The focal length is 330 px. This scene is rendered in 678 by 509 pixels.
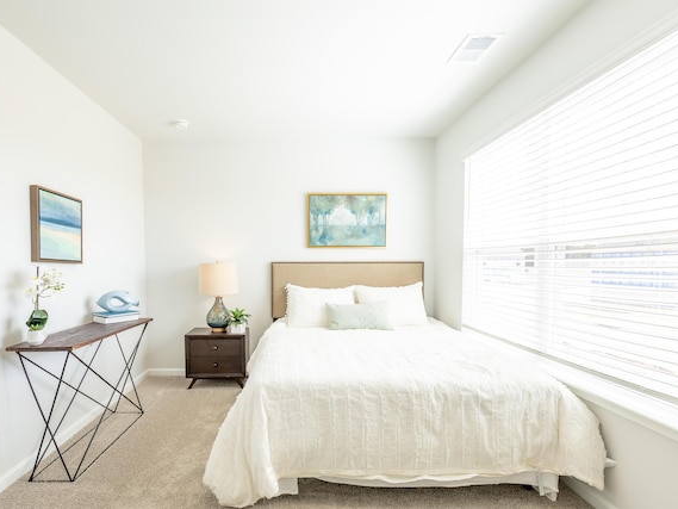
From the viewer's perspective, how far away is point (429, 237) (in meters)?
3.70

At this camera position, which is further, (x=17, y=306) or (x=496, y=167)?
(x=496, y=167)

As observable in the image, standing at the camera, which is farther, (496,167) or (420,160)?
(420,160)

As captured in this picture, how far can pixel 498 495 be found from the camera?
1806 mm

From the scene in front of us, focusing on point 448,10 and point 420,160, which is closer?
point 448,10

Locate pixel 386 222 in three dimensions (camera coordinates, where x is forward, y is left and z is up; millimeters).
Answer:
(3639, -518, 352)

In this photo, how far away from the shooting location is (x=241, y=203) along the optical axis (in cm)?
359

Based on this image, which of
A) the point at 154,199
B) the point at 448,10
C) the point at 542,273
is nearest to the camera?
the point at 448,10

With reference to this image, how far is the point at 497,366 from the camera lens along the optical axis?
191 cm

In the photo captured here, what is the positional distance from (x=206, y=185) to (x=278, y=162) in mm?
820

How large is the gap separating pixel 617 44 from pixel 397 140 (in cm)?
217

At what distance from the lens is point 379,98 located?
2.71 m

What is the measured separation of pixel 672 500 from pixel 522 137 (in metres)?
2.05

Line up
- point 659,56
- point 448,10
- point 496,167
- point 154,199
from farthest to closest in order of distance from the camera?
point 154,199, point 496,167, point 448,10, point 659,56

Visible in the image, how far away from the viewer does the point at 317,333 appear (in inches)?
110

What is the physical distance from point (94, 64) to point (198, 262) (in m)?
1.96

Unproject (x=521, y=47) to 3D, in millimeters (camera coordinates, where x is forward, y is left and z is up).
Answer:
(2092, -1129, 1287)

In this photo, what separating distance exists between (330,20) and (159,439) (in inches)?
114

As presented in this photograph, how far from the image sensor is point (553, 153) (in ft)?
6.76

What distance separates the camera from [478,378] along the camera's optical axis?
177 cm

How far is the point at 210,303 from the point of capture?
3.59 metres

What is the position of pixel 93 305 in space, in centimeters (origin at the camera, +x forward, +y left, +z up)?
(265, 201, -42)

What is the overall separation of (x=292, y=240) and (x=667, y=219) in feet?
9.49
